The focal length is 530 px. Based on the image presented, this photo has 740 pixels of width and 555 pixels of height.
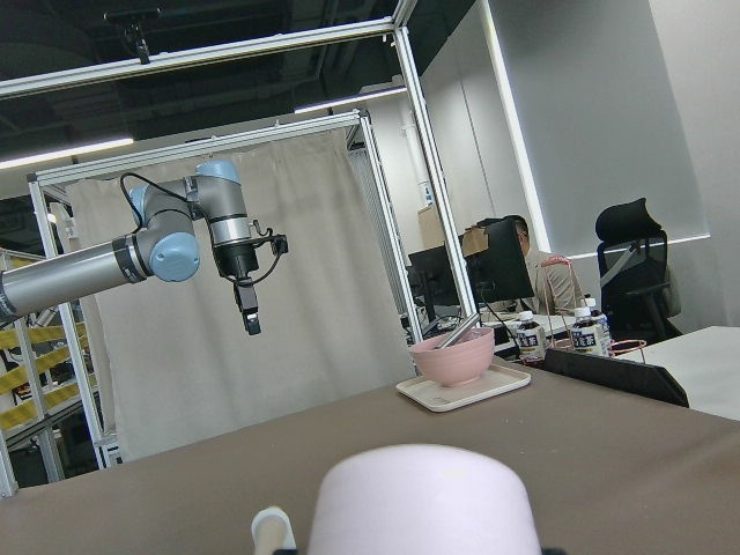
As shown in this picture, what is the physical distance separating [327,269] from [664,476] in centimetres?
152.8

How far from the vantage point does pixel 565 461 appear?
0.664 metres

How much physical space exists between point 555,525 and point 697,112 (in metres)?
3.031

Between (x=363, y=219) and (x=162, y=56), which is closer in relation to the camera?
(x=162, y=56)

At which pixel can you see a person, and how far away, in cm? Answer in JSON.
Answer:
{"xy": [554, 280], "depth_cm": 292.1}

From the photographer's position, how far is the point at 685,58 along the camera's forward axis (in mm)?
2867

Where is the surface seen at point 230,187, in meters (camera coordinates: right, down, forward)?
(-0.251, -0.157, 0.952)

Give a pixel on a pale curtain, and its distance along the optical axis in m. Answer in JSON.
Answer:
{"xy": [324, 335], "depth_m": 1.971}

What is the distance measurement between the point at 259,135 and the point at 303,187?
0.242 m

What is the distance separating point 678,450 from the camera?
0.619 metres

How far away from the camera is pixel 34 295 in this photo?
2.574 feet

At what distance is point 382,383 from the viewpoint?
6.536ft

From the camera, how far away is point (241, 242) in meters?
0.952

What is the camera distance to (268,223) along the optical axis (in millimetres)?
1972

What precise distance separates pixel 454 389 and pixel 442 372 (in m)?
0.043

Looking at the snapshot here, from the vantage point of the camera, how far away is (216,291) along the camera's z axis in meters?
1.915

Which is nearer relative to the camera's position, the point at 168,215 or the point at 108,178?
the point at 168,215

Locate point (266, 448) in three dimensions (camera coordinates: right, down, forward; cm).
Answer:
(-21.0, 34.6, 107.4)

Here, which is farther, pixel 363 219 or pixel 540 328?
pixel 363 219
